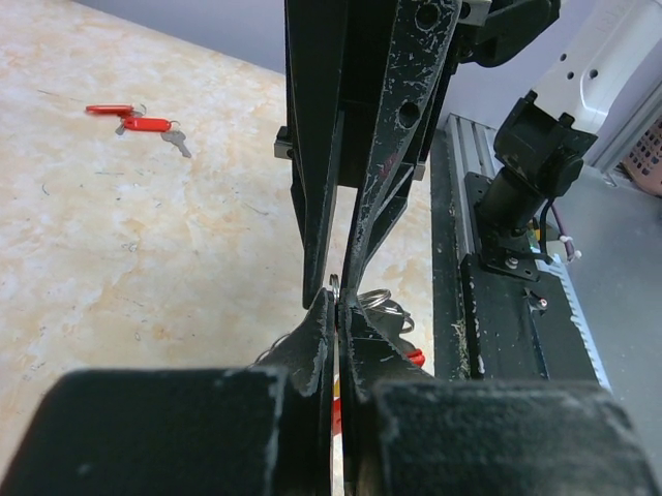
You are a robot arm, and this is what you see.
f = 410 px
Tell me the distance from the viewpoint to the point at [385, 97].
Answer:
14.8 cm.
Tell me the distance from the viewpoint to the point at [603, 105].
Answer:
37.1 cm.
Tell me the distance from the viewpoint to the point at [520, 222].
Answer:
47.2 cm.
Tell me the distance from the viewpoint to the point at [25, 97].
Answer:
43.0 cm.
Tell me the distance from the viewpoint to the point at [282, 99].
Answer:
60.0 cm.
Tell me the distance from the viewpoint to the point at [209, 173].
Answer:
42.7 cm.
